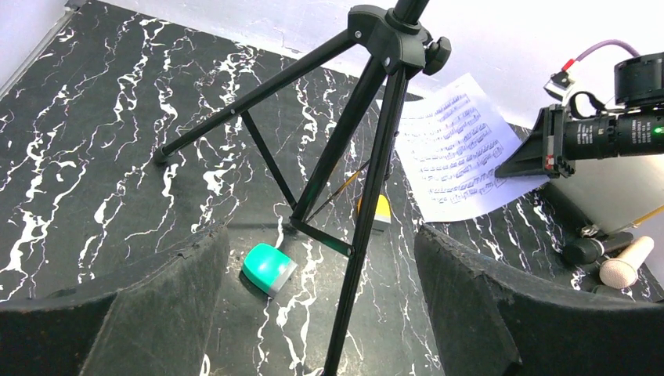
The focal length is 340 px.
[request] What's the straight-line gap from fingertip to the tripod near <369, 180> (m)? Use a full sentence.
[reply] The Euclidean distance from the gripper fingertips to the tripod near <369, 180> is 0.119 meters.
